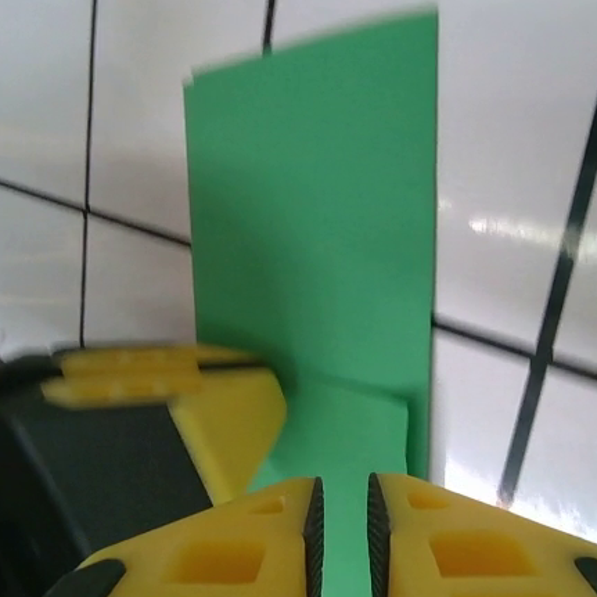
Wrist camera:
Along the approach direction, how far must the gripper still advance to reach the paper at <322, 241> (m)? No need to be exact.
approximately 0.08 meters
